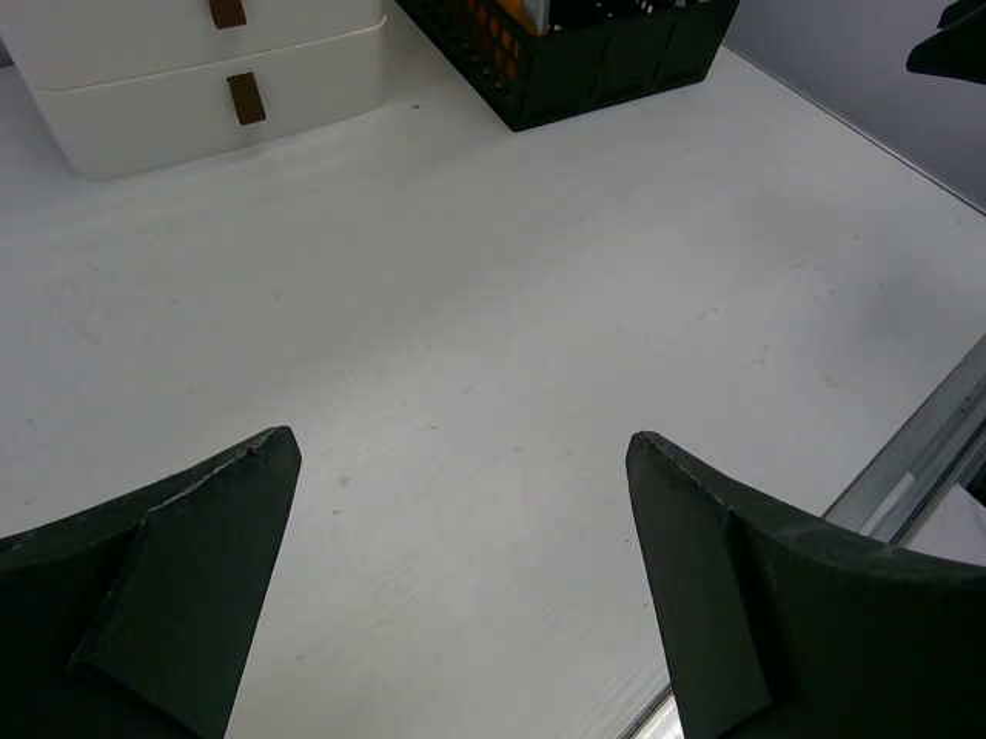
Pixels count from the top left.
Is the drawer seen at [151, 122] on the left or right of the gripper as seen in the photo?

Left.

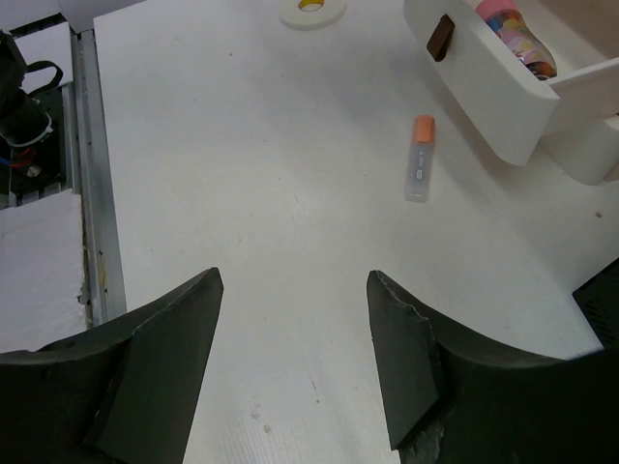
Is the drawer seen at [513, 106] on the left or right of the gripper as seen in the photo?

Right.

